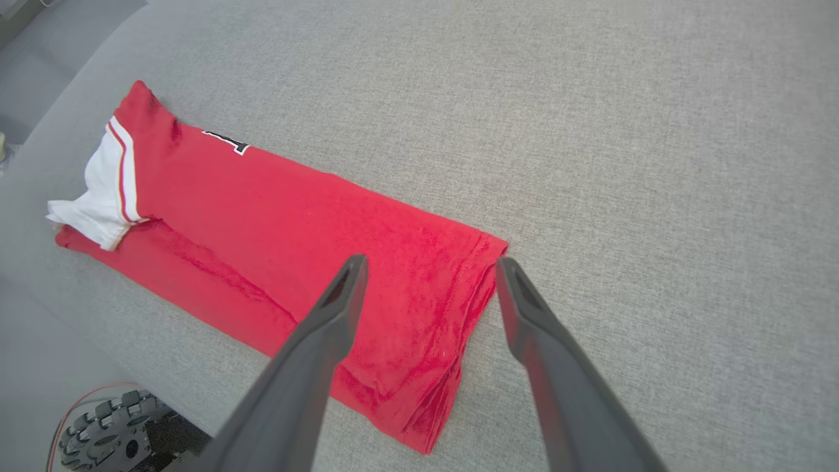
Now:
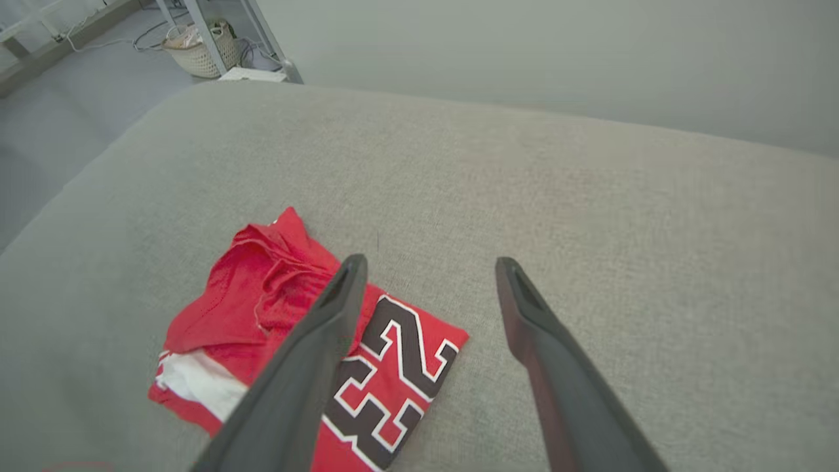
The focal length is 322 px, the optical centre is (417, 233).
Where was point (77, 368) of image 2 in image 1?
[62, 276]
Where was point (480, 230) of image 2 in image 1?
[419, 93]
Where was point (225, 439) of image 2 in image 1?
on the gripper
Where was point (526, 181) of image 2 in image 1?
[472, 37]
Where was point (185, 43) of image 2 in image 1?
out of view
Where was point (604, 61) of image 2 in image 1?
out of view
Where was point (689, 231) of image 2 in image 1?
[645, 67]
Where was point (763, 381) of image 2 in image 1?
[709, 208]
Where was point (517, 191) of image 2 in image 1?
[461, 49]
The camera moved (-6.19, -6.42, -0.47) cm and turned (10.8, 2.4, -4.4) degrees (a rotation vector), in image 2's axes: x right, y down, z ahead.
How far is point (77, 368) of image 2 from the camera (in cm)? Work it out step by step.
Match in image 1: (62, 276)
Lens distortion: too large to triangulate
Depth ≈ 32.0 cm
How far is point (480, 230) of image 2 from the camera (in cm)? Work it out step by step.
Match in image 1: (419, 93)
Lens distortion: small
Without the rotation = (419, 93) rotated by (-10.8, -2.4, 4.4) degrees = (414, 160)
Parallax in y = 160 − 230 = -70 px
Pixels from centre = 160 − 233 = -73 px
Depth = (focal length × move down − pixels from centre × move ahead) / parallax = (322 × (-6.42) − (-73) × (-0.47)) / (-70) = (-2067.24 − 34.31) / (-70) = -2101.55 / (-70) = 30.0 cm
